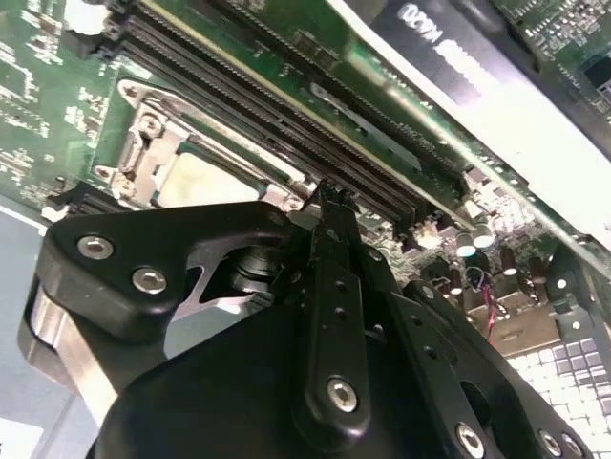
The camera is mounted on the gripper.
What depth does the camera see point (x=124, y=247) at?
75 millimeters
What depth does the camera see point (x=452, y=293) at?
198 millimeters
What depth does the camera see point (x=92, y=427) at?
187 millimeters
